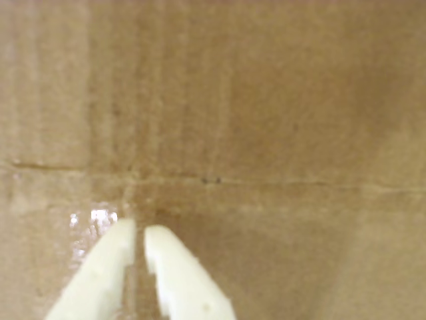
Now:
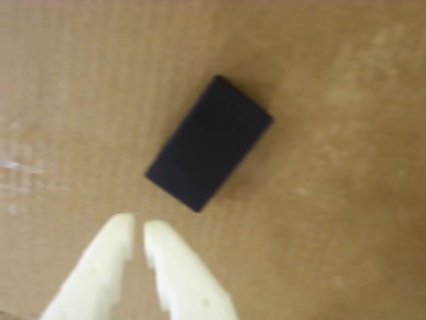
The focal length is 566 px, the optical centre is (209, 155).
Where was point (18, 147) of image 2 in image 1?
out of view
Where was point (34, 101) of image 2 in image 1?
out of view
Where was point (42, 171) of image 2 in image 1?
out of view
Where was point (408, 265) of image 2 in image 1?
out of view
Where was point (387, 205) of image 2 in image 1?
out of view
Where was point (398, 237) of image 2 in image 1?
out of view
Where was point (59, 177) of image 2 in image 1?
out of view
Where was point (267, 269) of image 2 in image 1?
out of view
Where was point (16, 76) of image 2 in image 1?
out of view
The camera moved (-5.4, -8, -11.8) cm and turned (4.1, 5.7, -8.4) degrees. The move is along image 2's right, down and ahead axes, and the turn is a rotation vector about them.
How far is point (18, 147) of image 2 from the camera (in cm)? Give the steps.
In image 1: out of view, so can't triangulate
Depth by eye ≈ 18.5 cm
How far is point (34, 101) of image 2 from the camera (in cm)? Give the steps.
In image 1: out of view, so can't triangulate
Depth by eye ≈ 18.5 cm
